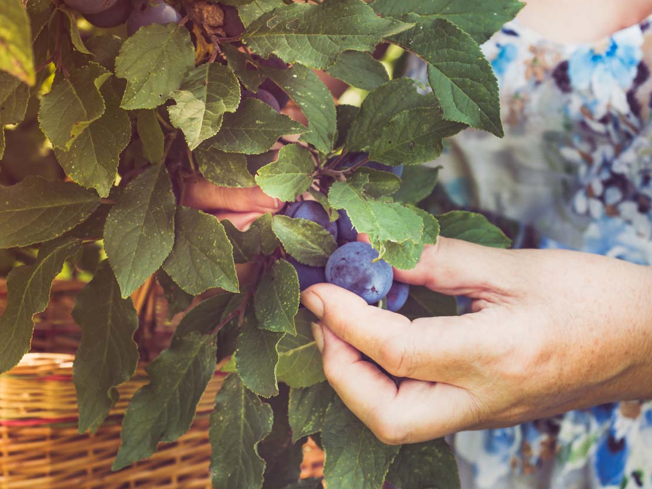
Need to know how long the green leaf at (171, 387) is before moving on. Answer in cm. 9.2 cm
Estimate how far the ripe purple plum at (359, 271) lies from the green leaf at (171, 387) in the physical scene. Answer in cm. 10.0 cm
